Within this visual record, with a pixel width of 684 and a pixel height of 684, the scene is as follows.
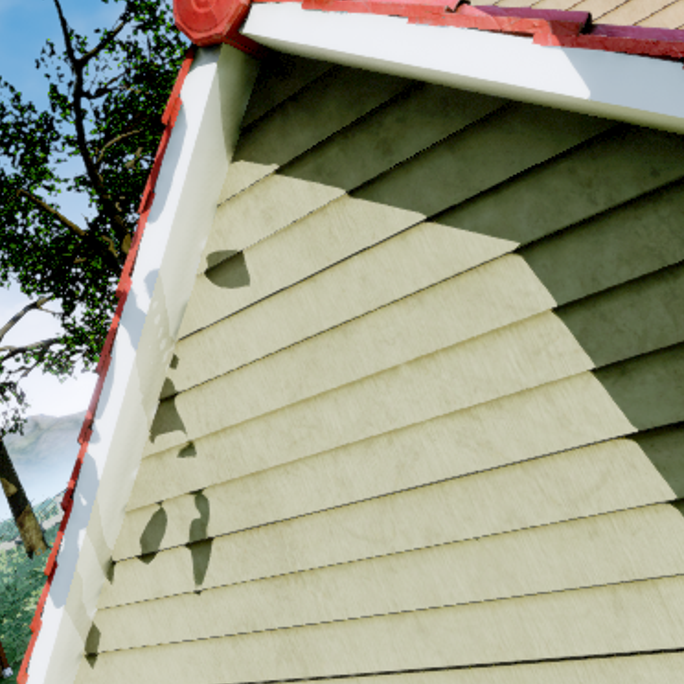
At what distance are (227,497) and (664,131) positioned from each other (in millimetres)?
2422

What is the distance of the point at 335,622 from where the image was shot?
2882 mm

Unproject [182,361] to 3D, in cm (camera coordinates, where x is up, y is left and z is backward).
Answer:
(-9, 83, -297)

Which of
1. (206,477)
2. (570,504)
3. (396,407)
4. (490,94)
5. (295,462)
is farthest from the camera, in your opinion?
(206,477)

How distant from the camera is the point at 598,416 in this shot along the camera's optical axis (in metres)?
2.27

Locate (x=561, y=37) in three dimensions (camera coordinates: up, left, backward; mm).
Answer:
(931, -659, -1805)

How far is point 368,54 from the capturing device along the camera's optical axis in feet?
6.68

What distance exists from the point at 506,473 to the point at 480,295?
2.31ft

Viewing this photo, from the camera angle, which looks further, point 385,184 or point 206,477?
point 206,477

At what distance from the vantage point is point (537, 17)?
6.29 feet

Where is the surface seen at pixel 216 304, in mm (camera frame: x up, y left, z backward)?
(192, 627, -2826)

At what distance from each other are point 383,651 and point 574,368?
1538mm

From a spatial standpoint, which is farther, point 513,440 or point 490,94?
point 513,440

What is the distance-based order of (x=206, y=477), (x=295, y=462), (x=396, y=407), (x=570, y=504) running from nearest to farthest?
(x=570, y=504)
(x=396, y=407)
(x=295, y=462)
(x=206, y=477)

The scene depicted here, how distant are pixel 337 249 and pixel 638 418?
1.28m

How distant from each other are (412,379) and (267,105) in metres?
1.36

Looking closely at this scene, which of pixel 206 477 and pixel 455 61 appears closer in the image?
pixel 455 61

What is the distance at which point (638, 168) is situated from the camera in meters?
2.07

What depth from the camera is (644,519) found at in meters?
2.28

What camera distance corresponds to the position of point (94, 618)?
11.7 feet

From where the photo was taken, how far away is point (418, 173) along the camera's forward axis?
7.71 feet

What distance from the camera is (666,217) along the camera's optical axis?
2.07m

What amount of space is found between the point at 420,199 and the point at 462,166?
20 centimetres
